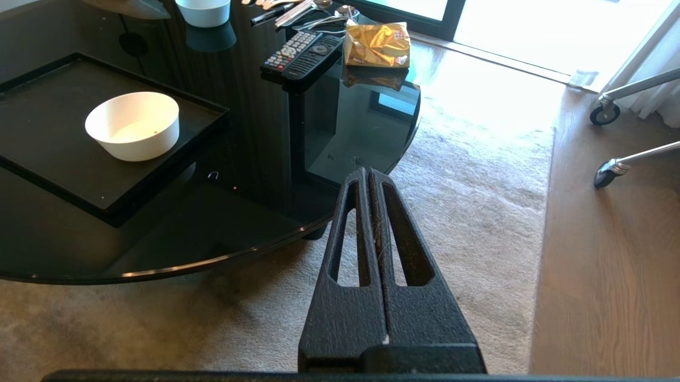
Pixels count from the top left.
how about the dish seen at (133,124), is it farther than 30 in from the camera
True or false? false
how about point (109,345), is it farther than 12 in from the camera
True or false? true
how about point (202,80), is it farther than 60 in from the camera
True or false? false
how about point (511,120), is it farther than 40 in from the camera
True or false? true
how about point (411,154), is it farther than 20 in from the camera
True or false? true
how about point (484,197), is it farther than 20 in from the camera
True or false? true
